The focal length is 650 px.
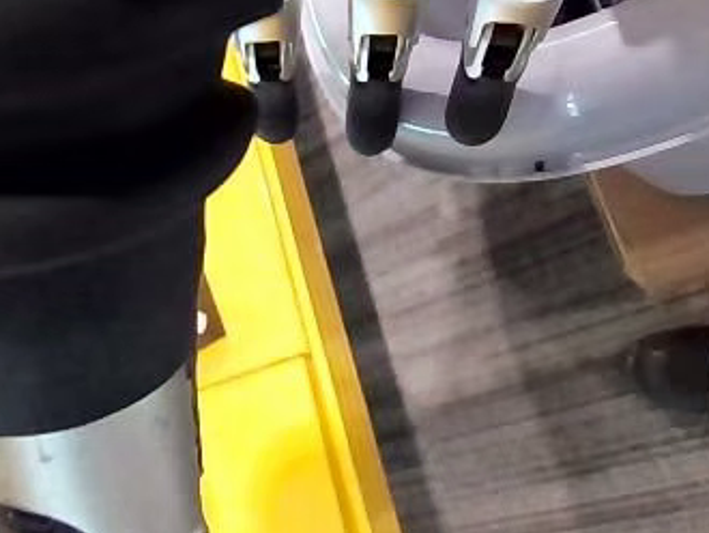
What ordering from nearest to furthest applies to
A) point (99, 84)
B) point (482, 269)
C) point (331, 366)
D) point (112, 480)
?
point (99, 84)
point (112, 480)
point (331, 366)
point (482, 269)

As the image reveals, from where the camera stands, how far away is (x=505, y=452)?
0.618 meters

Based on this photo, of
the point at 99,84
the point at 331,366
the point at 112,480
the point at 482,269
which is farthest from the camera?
the point at 482,269

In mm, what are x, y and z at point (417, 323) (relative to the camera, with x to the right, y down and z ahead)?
(63, 58, 667)

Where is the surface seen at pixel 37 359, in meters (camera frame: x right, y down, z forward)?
(-0.029, 0.009, 0.057)

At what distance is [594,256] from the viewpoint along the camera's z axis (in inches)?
23.75

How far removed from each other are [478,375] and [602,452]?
12.1 centimetres

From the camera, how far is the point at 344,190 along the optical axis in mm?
722

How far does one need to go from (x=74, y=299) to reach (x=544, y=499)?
61.5cm

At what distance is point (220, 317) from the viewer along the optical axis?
0.498 m

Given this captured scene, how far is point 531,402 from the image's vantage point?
0.614m

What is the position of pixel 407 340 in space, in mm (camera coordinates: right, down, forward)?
(53, 76, 672)

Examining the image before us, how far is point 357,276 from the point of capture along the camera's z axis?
0.704 meters

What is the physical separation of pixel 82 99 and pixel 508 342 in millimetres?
610

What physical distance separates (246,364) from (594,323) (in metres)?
0.310

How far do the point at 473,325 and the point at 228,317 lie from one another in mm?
258

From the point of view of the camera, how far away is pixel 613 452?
582 mm

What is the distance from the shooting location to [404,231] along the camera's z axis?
0.684 metres

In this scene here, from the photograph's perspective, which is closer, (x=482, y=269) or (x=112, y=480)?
(x=112, y=480)

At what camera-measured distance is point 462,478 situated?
0.633 metres

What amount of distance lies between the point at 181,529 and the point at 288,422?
1.306 ft

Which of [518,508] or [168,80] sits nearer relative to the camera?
[168,80]

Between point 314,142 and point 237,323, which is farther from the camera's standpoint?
point 314,142
